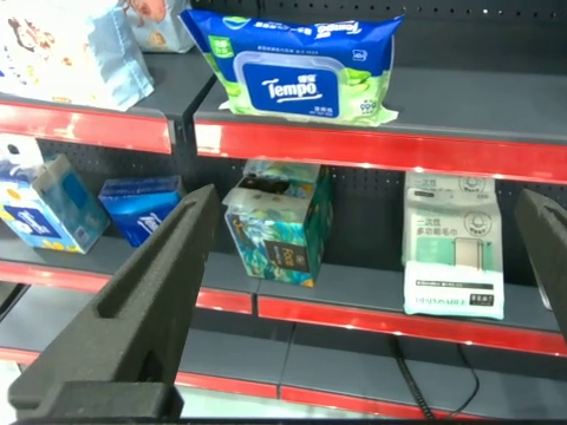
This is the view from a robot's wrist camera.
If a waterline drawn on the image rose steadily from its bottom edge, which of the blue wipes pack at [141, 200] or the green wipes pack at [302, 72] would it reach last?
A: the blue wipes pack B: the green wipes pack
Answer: B
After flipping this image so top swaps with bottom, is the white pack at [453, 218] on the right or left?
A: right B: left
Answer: A
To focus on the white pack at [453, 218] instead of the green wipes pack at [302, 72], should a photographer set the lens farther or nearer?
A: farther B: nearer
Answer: A
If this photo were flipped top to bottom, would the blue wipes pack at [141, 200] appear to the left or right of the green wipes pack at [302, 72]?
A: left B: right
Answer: A
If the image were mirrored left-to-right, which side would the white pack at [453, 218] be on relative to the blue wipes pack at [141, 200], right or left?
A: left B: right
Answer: A
